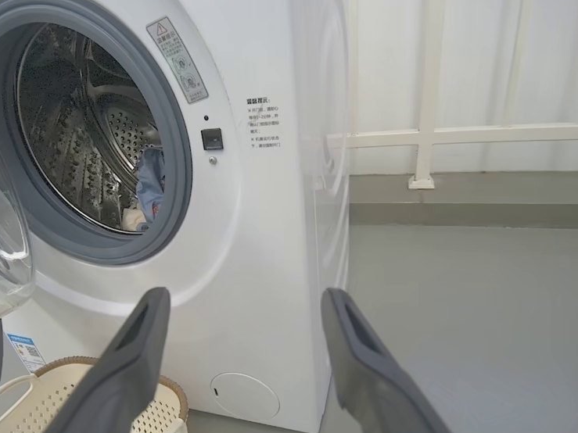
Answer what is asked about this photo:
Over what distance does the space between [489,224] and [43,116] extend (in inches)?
44.02

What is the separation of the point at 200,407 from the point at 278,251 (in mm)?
329

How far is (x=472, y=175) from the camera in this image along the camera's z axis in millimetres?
1282

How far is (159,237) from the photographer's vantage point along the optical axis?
0.459 meters

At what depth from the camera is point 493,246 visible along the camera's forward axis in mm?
1046

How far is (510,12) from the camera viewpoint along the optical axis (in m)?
1.027

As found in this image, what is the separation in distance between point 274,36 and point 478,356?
63.7 centimetres

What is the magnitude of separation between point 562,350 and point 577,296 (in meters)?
0.187

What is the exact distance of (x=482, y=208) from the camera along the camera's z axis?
1.132 m

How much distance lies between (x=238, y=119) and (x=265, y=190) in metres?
0.072

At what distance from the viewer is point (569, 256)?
98.0 cm

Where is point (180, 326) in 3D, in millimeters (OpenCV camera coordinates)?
(-146, 148, 496)

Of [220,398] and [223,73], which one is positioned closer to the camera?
[223,73]

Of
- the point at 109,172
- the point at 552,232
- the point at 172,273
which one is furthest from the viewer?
the point at 552,232

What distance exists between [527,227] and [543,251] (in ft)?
0.438

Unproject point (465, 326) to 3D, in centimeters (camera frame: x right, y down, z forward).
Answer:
(33.2, 21.0, 77.2)

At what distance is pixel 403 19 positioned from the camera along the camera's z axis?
1052 millimetres

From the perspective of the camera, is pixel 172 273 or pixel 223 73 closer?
pixel 223 73

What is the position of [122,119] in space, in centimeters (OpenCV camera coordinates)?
(-32.2, -18.9, 71.2)

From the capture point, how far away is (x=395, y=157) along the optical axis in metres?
1.244

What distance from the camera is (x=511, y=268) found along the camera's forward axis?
0.951 m

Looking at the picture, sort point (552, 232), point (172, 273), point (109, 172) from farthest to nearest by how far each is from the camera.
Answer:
point (552, 232) > point (109, 172) > point (172, 273)
